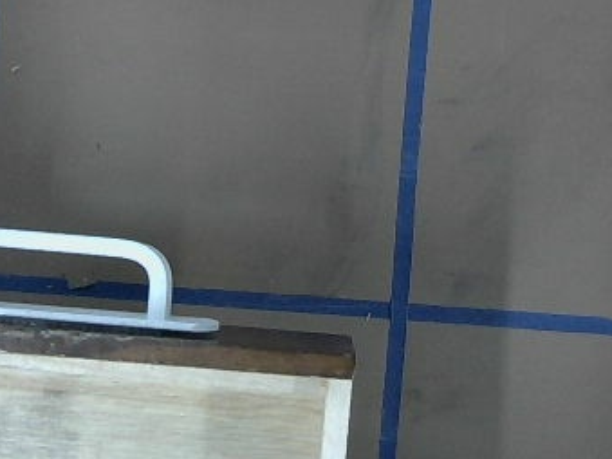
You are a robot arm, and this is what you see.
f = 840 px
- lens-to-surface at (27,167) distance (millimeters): 473
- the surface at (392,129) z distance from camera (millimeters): 462
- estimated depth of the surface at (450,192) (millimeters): 464
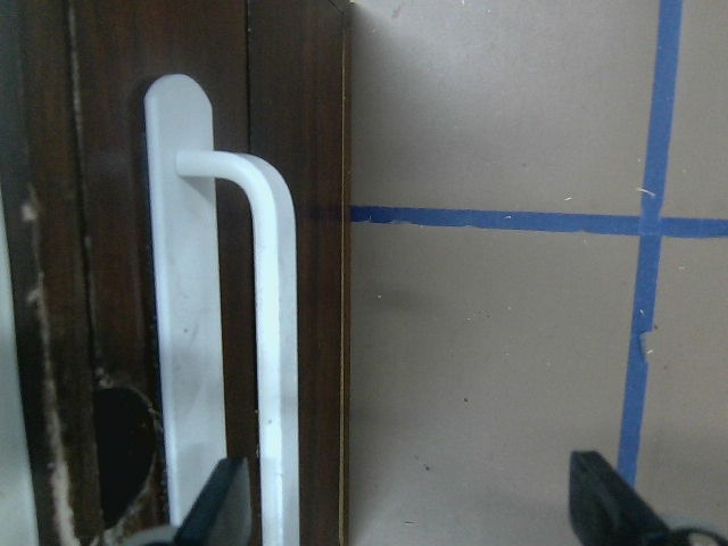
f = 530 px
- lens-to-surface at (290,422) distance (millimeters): 158
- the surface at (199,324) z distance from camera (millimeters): 161
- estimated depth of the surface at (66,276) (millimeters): 121
